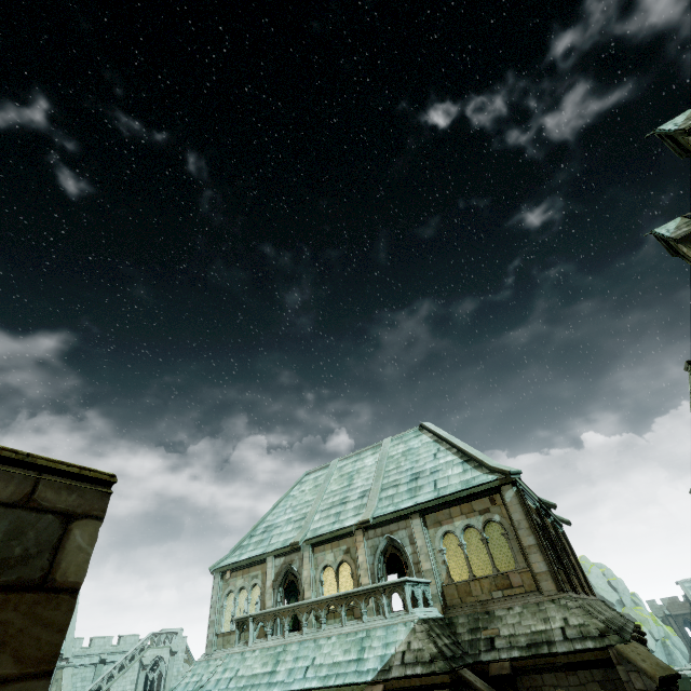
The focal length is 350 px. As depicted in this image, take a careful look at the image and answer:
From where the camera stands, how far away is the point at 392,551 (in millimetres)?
16125

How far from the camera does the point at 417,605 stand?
14328mm

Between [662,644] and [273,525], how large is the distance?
235 ft

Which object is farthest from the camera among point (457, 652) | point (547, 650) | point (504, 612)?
point (504, 612)

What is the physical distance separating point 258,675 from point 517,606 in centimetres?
1027

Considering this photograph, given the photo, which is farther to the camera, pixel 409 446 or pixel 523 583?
pixel 409 446

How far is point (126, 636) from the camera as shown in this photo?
135 feet

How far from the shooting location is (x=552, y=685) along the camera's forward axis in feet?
34.2

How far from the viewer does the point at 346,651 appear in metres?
12.4

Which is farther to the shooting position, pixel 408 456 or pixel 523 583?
pixel 408 456

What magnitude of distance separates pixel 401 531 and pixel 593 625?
7.47m

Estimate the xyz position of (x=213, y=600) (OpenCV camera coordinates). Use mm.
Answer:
(-7740, 14943, 20219)

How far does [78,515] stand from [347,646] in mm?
14216

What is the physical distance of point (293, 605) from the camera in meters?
14.9

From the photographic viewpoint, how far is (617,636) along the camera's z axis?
10070 millimetres

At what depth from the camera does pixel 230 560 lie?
69.5 ft

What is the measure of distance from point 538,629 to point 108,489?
14.6 m

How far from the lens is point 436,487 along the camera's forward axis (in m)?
16.8

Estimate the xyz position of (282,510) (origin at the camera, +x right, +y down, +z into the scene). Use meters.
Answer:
(-4.30, 11.21, 23.53)

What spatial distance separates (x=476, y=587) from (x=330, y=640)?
235 inches

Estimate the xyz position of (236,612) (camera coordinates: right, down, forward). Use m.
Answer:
(-6.05, 14.89, 19.25)

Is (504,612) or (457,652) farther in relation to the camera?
(504,612)

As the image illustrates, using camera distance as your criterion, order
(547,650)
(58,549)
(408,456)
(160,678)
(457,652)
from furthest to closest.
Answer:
(160,678), (408,456), (457,652), (547,650), (58,549)
